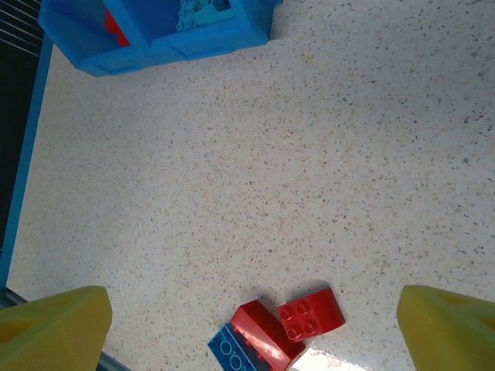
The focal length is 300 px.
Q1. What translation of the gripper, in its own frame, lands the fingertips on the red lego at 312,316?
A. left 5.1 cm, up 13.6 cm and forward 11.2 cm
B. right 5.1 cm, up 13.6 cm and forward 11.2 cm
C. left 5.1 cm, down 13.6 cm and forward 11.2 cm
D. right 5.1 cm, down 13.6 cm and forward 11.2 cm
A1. D

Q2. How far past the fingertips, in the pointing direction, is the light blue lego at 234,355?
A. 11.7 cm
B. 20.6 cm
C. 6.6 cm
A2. A

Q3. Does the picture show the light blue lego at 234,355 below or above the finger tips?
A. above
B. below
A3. B

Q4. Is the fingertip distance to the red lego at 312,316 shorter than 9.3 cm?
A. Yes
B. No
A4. B

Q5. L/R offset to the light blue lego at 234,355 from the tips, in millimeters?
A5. Left 15 mm

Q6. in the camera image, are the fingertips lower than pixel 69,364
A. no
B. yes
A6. A

